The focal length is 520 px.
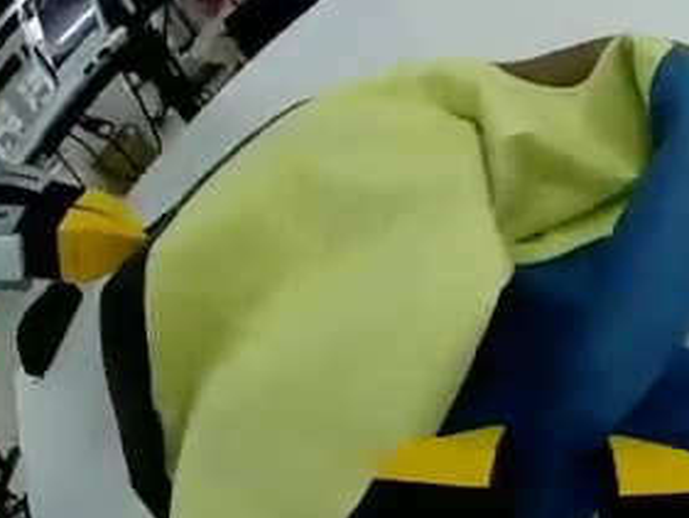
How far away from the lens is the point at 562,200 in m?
0.149

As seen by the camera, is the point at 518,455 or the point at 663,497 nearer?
the point at 663,497

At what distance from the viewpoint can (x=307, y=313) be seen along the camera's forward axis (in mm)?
147

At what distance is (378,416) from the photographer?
0.405 ft

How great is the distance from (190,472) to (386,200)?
0.336 ft

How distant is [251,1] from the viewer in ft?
7.832

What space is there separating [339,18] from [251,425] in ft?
1.493

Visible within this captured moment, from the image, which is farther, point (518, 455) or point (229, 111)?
point (229, 111)

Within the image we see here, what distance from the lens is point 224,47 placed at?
2.995 m

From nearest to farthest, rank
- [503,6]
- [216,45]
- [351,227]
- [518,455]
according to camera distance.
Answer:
1. [518,455]
2. [351,227]
3. [503,6]
4. [216,45]

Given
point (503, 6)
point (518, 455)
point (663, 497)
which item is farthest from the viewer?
point (503, 6)

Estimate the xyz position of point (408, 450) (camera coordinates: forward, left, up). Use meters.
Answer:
(0.102, -0.011, -0.039)

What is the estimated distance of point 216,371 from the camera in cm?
15.6

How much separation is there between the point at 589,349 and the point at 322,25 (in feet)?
1.563

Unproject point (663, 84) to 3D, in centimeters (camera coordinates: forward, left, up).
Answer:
(12.4, -9.1, 5.2)

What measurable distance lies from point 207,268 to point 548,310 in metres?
0.105

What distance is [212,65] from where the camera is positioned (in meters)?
3.411

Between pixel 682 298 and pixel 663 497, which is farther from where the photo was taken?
pixel 682 298

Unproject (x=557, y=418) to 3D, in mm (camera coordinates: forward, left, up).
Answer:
(110, -47, -39)

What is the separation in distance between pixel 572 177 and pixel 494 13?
21.0cm

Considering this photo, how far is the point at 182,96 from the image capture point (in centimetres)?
77.2

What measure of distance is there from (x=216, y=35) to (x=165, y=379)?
323.1 cm

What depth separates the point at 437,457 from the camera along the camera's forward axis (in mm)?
98
